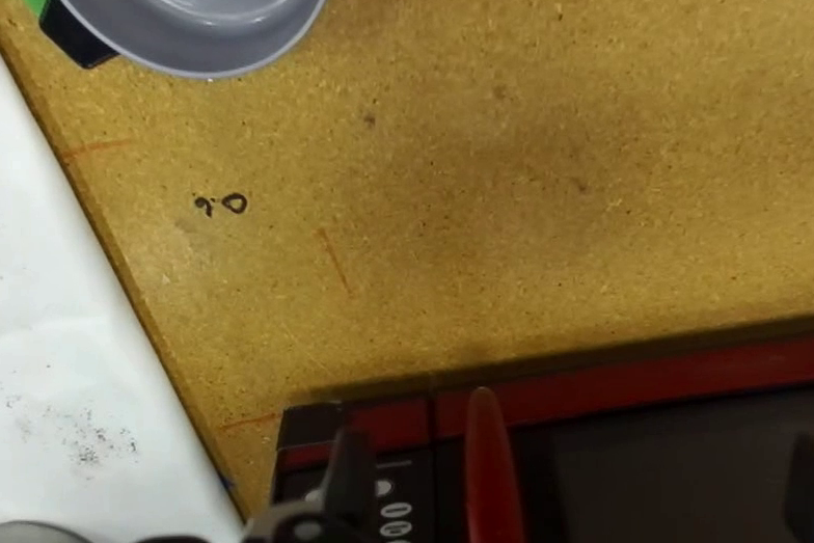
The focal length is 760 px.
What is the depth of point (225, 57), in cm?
35.2
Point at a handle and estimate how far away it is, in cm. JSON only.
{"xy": [494, 505], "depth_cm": 36.2}
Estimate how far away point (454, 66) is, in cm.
39.7
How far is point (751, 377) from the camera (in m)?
0.444
